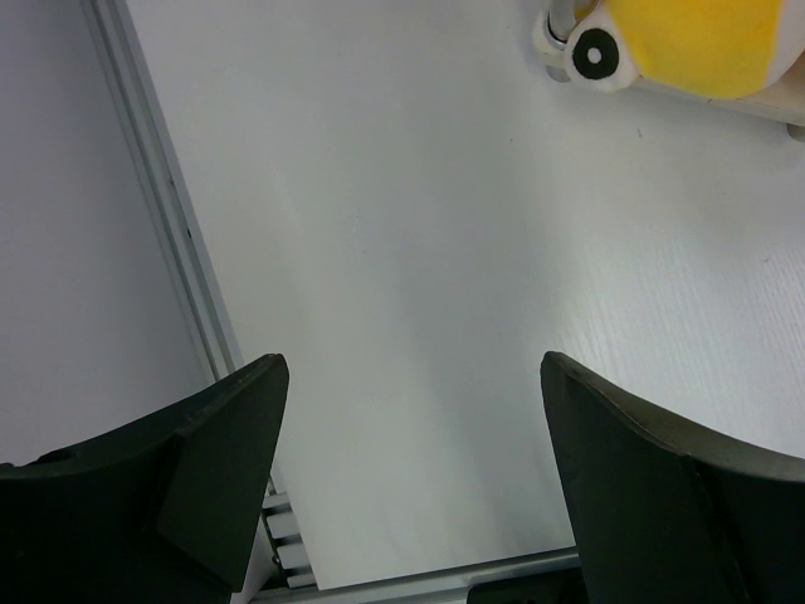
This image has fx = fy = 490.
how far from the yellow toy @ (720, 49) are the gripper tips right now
7.9 in.
